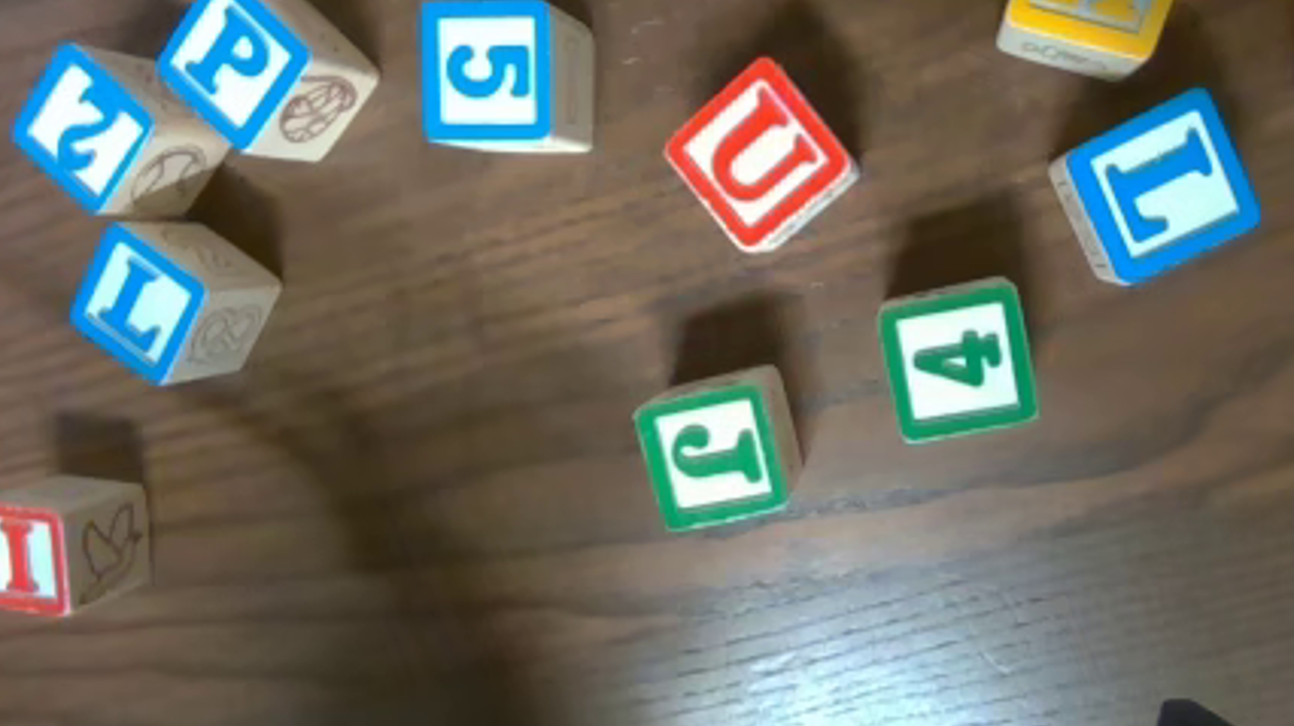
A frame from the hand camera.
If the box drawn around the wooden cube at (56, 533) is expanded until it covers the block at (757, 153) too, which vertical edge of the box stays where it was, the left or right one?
Left
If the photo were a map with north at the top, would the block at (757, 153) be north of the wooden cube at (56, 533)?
Yes
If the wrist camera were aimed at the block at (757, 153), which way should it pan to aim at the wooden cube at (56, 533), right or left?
Left
